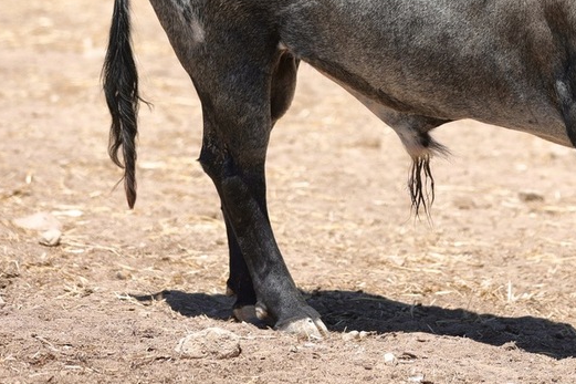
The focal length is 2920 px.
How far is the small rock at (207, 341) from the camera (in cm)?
1068.7
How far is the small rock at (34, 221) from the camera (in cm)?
1396.9
